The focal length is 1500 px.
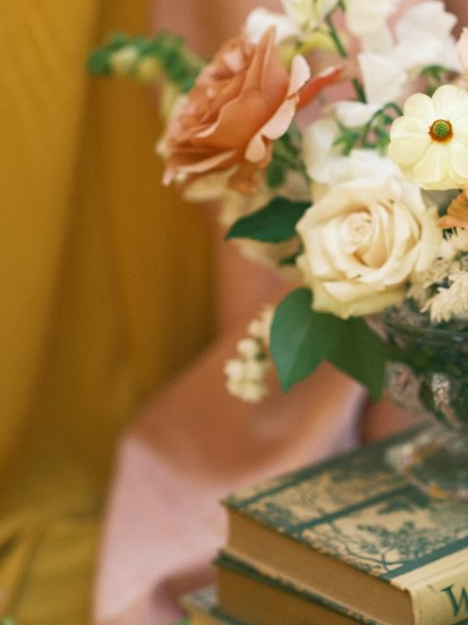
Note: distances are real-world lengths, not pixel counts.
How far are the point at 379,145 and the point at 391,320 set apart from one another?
117 mm

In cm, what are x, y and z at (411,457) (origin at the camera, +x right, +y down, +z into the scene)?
(13, 10, 109)

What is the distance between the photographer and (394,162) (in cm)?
90

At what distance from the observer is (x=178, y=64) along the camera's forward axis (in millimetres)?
1121

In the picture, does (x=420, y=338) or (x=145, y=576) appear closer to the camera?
(x=420, y=338)

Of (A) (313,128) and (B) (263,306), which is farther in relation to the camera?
(B) (263,306)

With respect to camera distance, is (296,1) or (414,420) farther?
(414,420)

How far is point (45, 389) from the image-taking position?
1380 mm

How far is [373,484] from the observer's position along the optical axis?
1.08 meters

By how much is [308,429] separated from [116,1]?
1.34ft

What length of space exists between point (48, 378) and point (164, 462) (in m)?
0.13

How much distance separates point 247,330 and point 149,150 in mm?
181

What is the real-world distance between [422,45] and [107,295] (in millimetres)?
493

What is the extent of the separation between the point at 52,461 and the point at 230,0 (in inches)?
17.6

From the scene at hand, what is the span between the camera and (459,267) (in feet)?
2.98

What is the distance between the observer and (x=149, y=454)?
1.35 metres

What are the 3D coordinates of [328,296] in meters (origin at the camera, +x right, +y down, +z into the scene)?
(0.06, -0.01, 0.92)

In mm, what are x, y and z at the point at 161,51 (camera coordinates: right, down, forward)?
(-54, -194, 1117)

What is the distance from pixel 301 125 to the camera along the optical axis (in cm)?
118

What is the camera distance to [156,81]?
121cm

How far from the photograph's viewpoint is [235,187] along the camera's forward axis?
3.21ft
